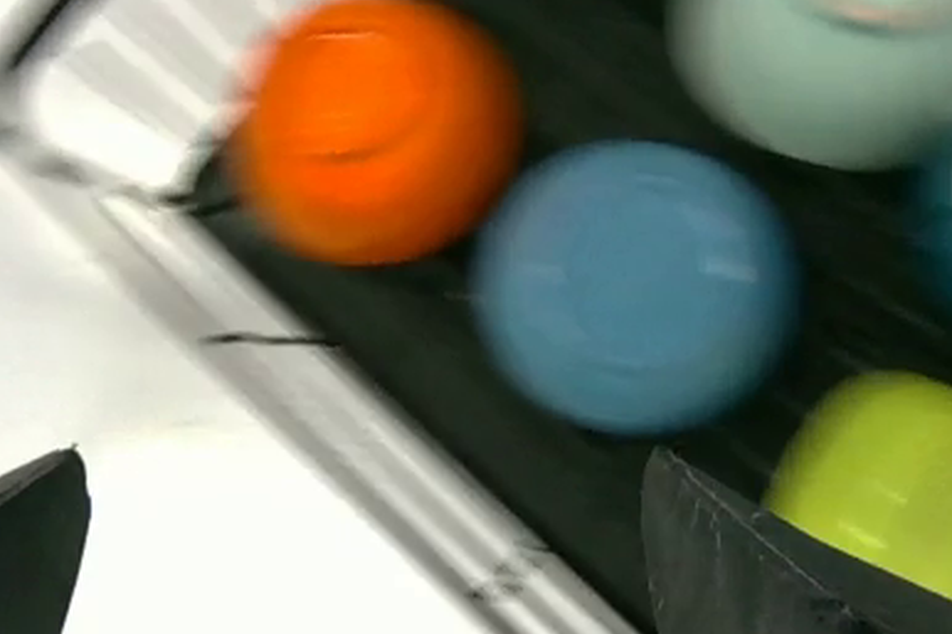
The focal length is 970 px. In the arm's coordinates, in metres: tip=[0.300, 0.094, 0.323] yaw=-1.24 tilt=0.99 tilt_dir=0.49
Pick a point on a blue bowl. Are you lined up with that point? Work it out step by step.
Blue bowl: at (635, 272)
Going straight down, the gripper lands at: (544, 459)
Offset right in the image ≈ 0.040 m
Offset up in the image ≈ 0.067 m
Image right, in the arm's axes = (cos(yaw), sin(yaw)) = (cos(-1.24), sin(-1.24)) = (0.325, -0.946)
Image up, in the arm's axes = (-sin(yaw), cos(yaw)) = (0.946, 0.325)
Move = offset right × image right + offset up × image up = 0.040 × (0.325, -0.946) + 0.067 × (0.946, 0.325) = (0.076, -0.016) m
Goal = tip + move = (0.300, 0.094) + (0.076, -0.016) = (0.376, 0.078) m
Distance to move = √(0.076² + (-0.016)²) = 0.078 m
Lined up (within 0.02 m)? 0.078 ≥ 0.02, so no
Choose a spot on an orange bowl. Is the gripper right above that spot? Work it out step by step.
Orange bowl: at (378, 136)
Going straight down, the gripper lands at: (544, 459)
Offset right in the image ≈ -0.054 m
Offset up in the image ≈ 0.121 m
Image right, in the arm's axes = (cos(yaw), sin(yaw)) = (cos(-1.24), sin(-1.24)) = (0.325, -0.946)
Image up, in the arm's axes = (-sin(yaw), cos(yaw)) = (0.946, 0.325)
Move = offset right × image right + offset up × image up = -0.054 × (0.325, -0.946) + 0.121 × (0.946, 0.325) = (0.097, 0.090) m
Goal = tip + move = (0.300, 0.094) + (0.097, 0.090) = (0.397, 0.184) m
Distance to move = √(0.097² + 0.090²) = 0.132 m
Lined up (within 0.02 m)? 0.132 ≥ 0.02, so no
